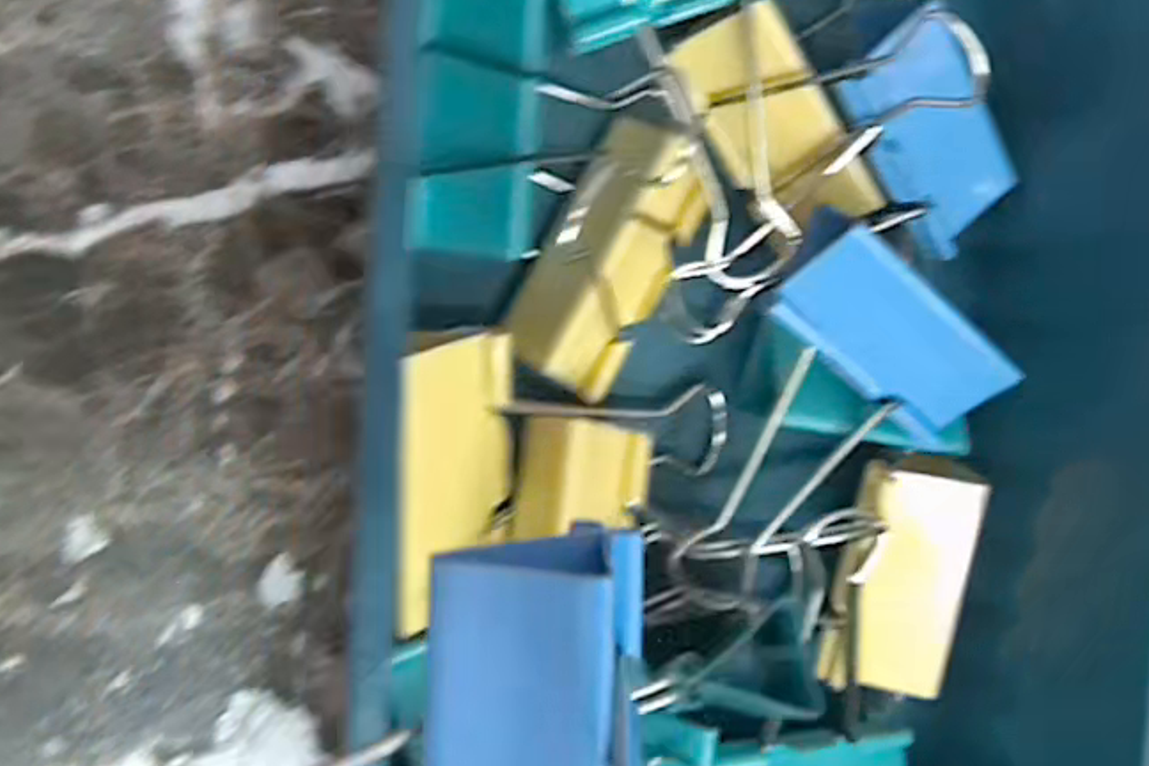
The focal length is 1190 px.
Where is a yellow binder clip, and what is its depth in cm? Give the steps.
Position in the image: (889, 649)
Edges: (875, 689), (932, 460)
Apparent span = √((932 - 875)² + (689 - 460)²) = 236 px
Actual span ≈ 5.1 cm
Distance from the camera = focal length × actual span / apparent span = 1190 × 5.1 / 236 = 25.7 cm
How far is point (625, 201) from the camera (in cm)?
23.2
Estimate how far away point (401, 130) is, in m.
0.17
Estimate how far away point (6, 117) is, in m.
0.21
